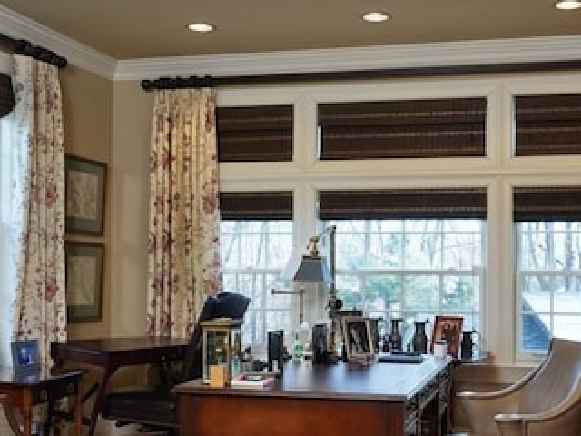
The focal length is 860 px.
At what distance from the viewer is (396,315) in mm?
5963

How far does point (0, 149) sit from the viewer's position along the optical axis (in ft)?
17.6

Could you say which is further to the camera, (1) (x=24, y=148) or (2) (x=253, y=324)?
(2) (x=253, y=324)

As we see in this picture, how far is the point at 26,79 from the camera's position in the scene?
211 inches

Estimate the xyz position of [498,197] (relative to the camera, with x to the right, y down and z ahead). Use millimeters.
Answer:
(1380, -138, 5672)

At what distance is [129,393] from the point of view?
4.87m

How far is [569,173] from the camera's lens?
5530 mm

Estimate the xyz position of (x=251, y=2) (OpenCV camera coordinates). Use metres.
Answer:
(-0.21, -1.19, 4.93)

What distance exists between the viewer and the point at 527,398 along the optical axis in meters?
4.23

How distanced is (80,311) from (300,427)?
3.00m

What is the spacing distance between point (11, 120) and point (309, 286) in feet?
7.22

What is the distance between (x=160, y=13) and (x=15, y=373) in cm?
220

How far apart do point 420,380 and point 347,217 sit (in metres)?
2.39

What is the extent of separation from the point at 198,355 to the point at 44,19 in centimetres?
226

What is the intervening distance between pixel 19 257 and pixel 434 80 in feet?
9.45

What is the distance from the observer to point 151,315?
6114mm

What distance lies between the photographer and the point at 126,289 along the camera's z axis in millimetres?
6343

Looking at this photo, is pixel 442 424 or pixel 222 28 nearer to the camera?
pixel 442 424

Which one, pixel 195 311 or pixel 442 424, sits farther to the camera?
pixel 195 311

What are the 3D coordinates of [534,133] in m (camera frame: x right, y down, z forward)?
(1.60, -0.55, 5.62)

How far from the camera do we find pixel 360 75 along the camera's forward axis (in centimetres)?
591
